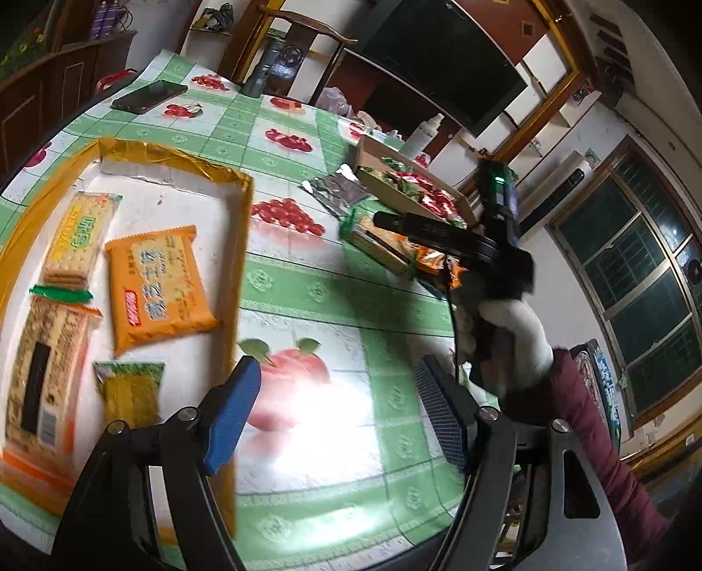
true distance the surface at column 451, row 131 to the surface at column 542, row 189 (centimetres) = 133.1
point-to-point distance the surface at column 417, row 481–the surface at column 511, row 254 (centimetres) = 21.3
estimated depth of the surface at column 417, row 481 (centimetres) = 19.2
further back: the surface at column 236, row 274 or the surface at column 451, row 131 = surface at column 451, row 131
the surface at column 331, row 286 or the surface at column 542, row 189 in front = surface at column 331, row 286
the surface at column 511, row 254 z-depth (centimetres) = 18.6
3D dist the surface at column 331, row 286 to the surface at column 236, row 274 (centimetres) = 10.9
